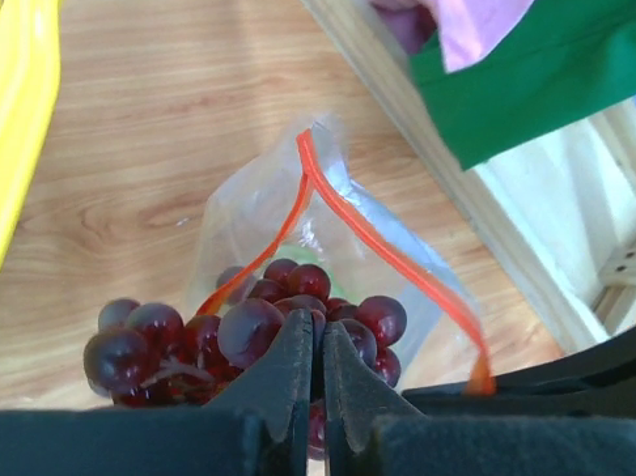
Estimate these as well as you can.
Prompt: Does the point at (141,378) lie beyond 20 cm of the camera? Answer in JSON.
Response: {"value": false}

Prompt: How far is the point at (166,60) beyond the point at (446,400) as seen from the camera? (Unit: cm) A rough figure will do. Answer in JSON.
Response: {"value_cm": 22}

Prompt: Can you tell how far the point at (594,154) is from the camera? (Unit: cm) A rough figure will do. Answer in JSON.
Response: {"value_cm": 60}

Prompt: Please determine how far apart the point at (300,285) and the point at (594,154) are. (Unit: cm) A rough figure will do. Answer in JSON.
Response: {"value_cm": 54}

Prompt: Which is at a greater distance from the camera, the point at (83,338) or the point at (300,285)? Answer in JSON.
Response: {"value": "point at (83,338)"}

Prompt: Estimate how far the point at (141,378) lies from the point at (166,60) in the physical scene. (Unit: cm) A rough figure will do. Answer in JSON.
Response: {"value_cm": 32}

Prompt: Need depth of the point at (284,412) from the camera. (Unit: cm) A rough figure will do. Answer in JSON.
Response: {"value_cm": 8}

Prompt: What's the 3D distance the point at (446,400) to the point at (83,338)? (Unit: cm) A rough figure will do. Answer in JSON.
Response: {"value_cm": 28}

